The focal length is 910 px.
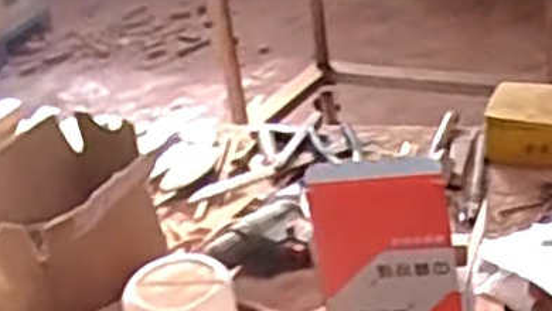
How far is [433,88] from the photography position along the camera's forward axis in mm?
2603

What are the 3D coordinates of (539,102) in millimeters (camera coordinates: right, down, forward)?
(353, -71, 1200)

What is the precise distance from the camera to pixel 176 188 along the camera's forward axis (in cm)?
123.9

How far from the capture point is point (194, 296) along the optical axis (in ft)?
2.54

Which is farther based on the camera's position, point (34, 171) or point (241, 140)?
point (241, 140)

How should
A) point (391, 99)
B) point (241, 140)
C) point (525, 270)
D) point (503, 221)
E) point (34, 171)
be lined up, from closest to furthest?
point (525, 270), point (34, 171), point (503, 221), point (241, 140), point (391, 99)

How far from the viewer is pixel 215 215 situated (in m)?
1.19

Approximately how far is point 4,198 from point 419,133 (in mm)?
620

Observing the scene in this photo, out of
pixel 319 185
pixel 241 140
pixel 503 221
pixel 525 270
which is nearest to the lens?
pixel 319 185

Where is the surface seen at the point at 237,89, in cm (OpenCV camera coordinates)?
(-9.9, -16.8, 234.1)

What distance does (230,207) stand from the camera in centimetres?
119.2

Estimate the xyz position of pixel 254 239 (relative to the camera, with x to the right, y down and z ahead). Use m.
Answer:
(-0.024, 0.093, 1.007)

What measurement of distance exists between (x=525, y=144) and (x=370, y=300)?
51.6 centimetres

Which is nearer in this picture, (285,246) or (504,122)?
(285,246)

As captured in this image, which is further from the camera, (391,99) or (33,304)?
(391,99)

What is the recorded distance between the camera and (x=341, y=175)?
2.458 ft

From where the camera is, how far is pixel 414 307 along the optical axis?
0.77 metres

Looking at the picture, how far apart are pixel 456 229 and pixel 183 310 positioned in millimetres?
472

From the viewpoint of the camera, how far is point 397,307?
2.545ft

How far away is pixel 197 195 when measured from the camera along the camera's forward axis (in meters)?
1.22

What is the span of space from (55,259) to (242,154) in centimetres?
42.7

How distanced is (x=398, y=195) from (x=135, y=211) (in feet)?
1.22

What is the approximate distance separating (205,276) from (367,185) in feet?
0.56
